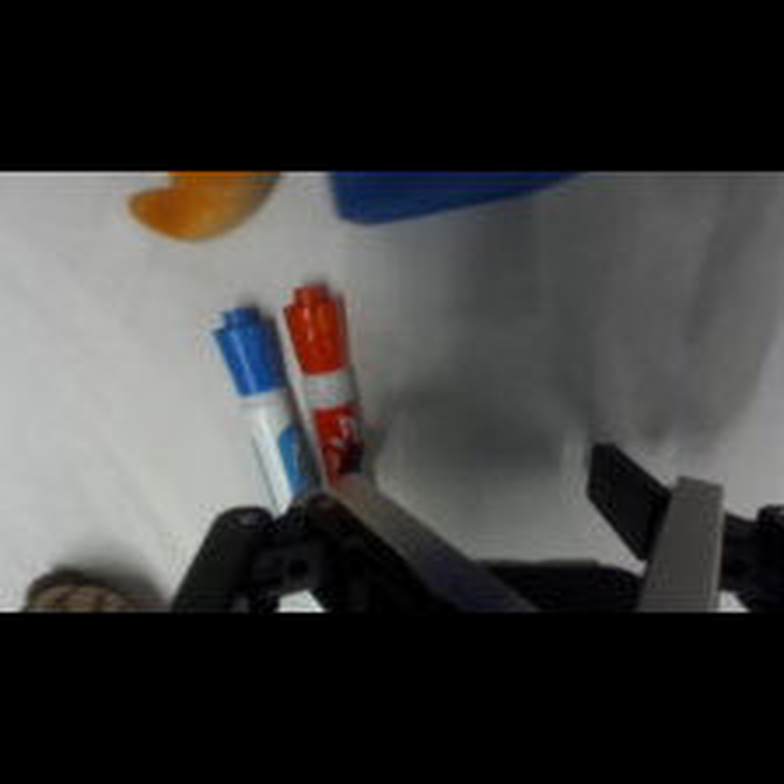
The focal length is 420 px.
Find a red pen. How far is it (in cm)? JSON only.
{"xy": [313, 320], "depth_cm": 13.9}
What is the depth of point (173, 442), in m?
0.164
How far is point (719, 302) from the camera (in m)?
0.135
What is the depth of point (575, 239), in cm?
13.3
